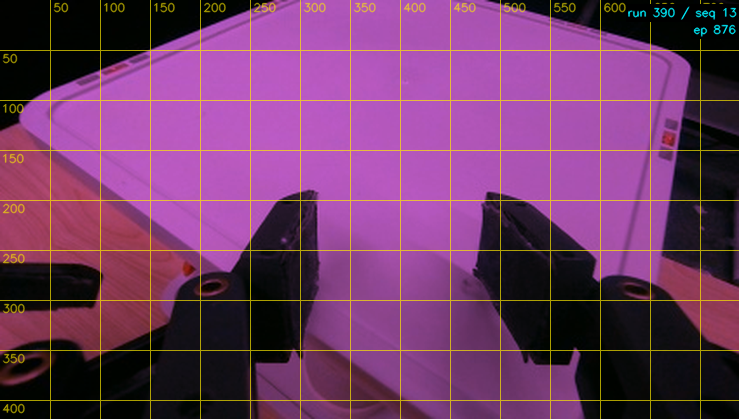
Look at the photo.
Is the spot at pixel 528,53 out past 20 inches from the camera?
no
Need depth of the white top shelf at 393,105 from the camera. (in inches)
7.2 inches
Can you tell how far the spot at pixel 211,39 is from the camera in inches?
8.5 inches
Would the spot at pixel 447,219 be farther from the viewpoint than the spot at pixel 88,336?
no
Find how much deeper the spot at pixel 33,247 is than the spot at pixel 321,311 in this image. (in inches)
8.6 inches
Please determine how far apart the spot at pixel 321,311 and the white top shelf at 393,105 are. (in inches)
4.7 inches
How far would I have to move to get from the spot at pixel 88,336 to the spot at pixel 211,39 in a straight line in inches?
8.7 inches
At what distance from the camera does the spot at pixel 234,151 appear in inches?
6.0 inches
